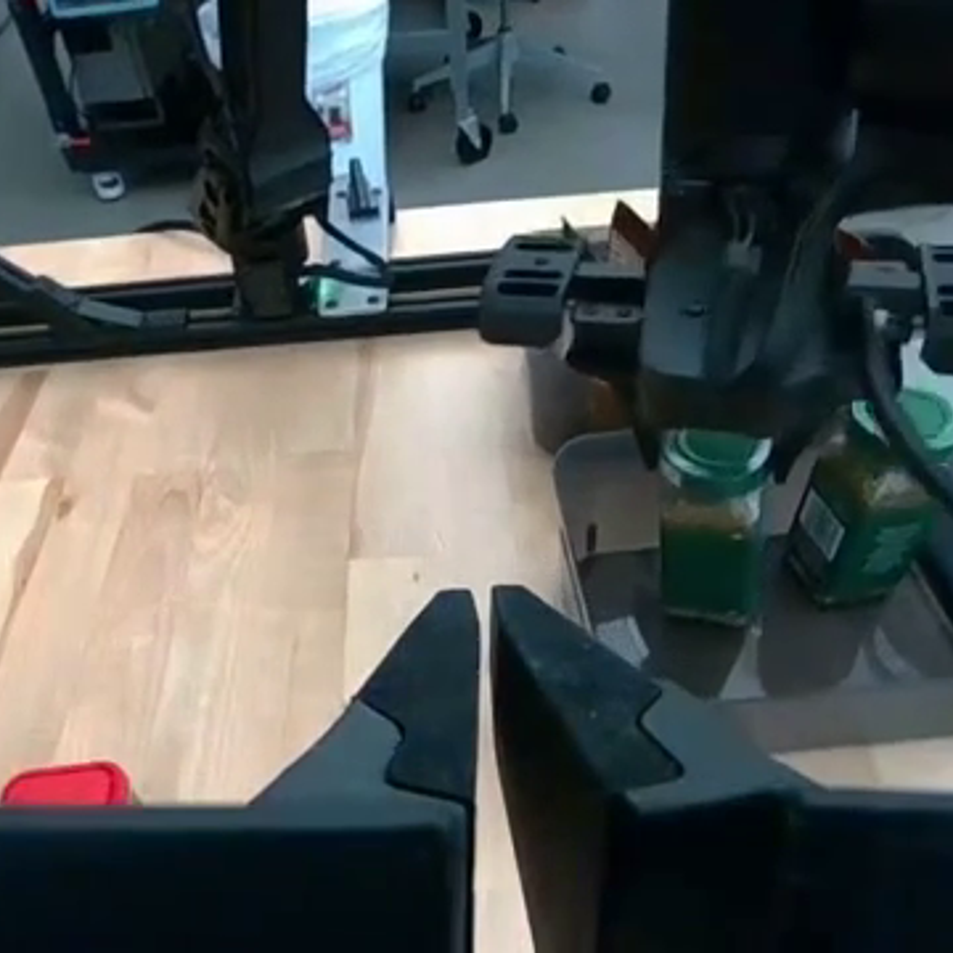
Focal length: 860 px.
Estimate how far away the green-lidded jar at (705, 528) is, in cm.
35.9
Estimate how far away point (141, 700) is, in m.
0.432
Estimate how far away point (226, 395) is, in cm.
60.3
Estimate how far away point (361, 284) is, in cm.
63.8
